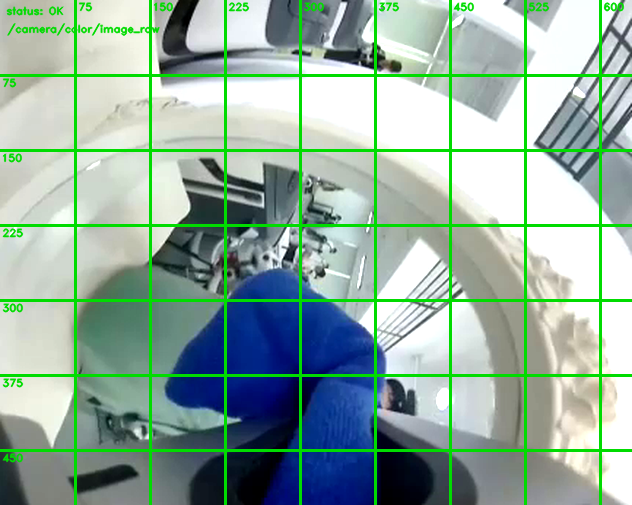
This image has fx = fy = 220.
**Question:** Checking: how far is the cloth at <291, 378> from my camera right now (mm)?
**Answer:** 94

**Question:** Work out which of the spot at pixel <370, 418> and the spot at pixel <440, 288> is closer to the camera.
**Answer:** spot at pixel <370, 418>

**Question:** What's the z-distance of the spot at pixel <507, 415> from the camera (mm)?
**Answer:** 104

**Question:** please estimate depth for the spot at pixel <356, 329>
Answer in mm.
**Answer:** 103

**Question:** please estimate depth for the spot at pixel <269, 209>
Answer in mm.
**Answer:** 958

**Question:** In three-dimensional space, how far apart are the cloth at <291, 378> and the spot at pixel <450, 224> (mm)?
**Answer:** 210

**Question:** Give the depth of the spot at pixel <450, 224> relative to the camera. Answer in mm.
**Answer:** 208

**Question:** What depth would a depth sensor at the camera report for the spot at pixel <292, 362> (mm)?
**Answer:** 97

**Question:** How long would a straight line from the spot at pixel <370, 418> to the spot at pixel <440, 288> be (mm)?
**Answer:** 4083

